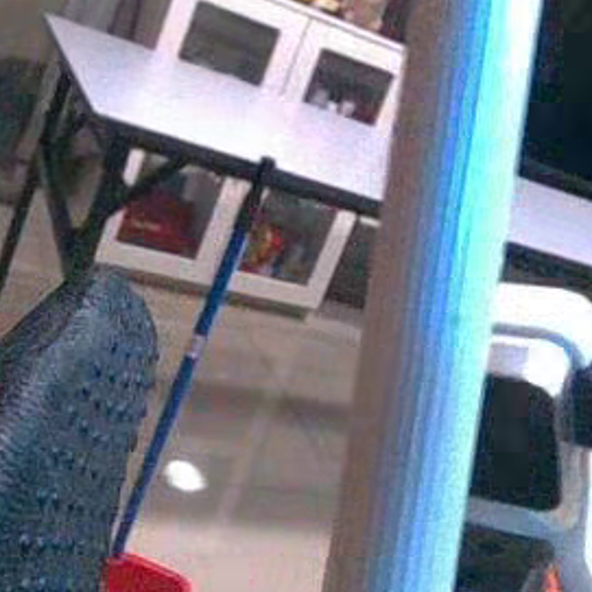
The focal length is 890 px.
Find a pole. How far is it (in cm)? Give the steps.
Location: (442, 267)
Edge pixels: (379, 234), (503, 253)
Size in pixels = √((503 − 379)² + (253 − 234)²) = 125 px
Actual size ≈ 1.2 cm
Depth = focal length × actual size / size in pixels = 890 × 1.2 / 125 = 8.5 cm
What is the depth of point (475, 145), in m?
0.080
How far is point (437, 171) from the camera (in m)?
0.080
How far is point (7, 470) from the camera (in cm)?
6.8
